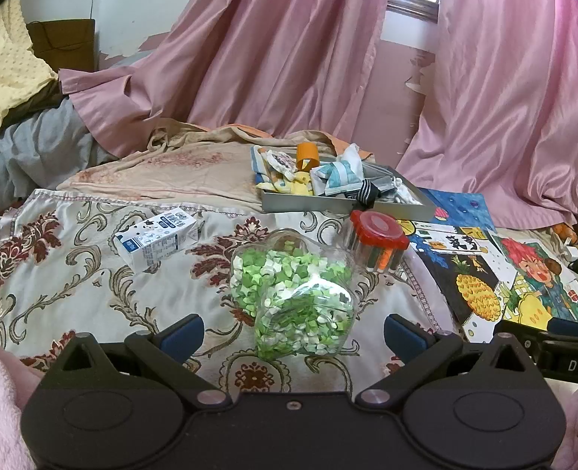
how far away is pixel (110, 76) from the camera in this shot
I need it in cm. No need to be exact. 51 cm.
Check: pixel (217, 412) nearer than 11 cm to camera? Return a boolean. True
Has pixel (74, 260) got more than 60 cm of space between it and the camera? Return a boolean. False
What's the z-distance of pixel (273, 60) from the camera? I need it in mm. 700 mm.
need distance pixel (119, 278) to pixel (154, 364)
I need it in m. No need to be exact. 0.29 m.
